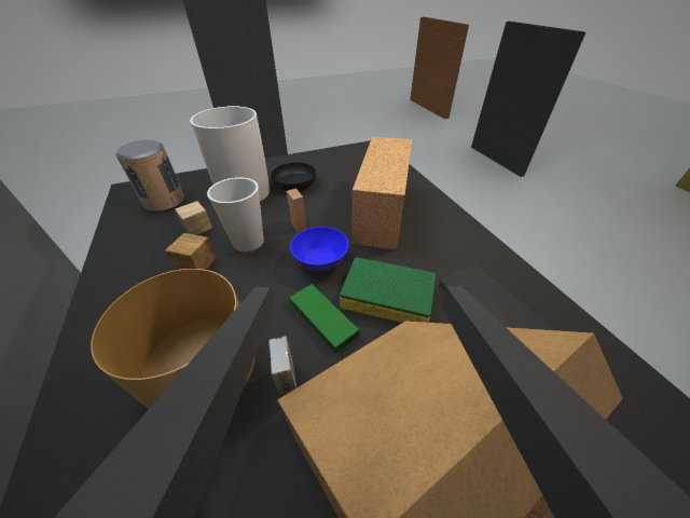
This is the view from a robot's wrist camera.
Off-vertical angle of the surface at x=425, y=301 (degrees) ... 90
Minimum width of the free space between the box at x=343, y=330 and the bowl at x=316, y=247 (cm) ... 2.1
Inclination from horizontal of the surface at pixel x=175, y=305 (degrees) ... 90
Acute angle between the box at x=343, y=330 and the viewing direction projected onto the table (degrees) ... 40
